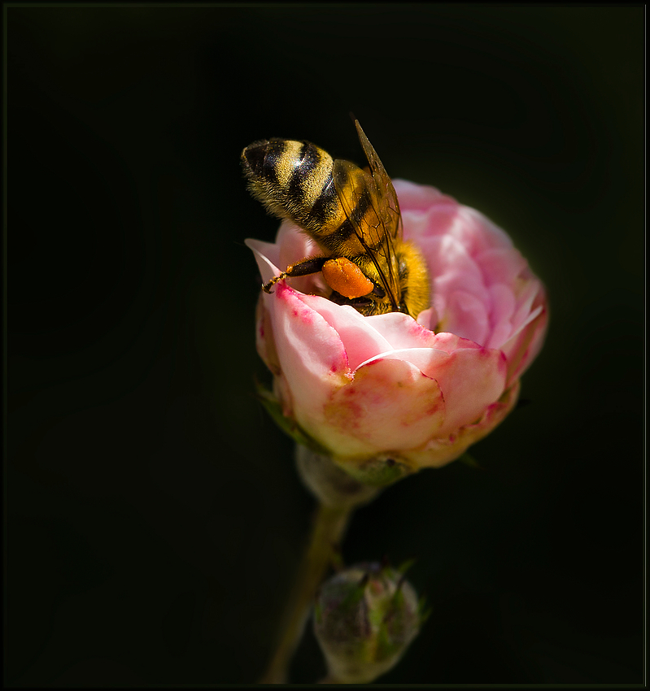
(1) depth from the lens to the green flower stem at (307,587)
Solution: approx. 5.8 cm
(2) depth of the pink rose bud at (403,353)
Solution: approx. 4.5 cm
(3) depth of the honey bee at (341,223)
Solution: approx. 4.8 cm
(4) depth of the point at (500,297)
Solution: approx. 5.2 cm
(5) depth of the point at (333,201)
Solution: approx. 4.8 cm
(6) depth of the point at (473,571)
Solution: approx. 6.9 cm
